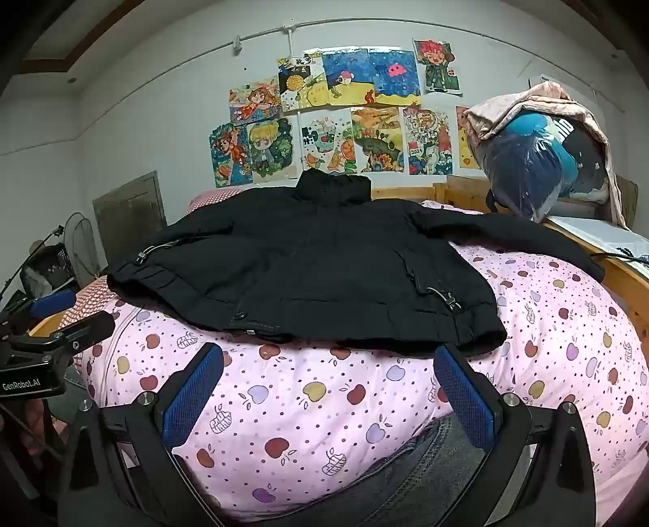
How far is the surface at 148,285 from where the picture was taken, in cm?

Its depth is about 22.9 centimeters.

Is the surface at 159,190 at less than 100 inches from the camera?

yes

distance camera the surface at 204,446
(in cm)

15.2 centimeters, roughly.

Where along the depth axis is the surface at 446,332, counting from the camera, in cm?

It's 20.9 centimeters away.

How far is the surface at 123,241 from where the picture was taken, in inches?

The depth is 63.0 inches.

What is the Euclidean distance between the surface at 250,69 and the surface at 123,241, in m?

Roughly 1.677 meters.

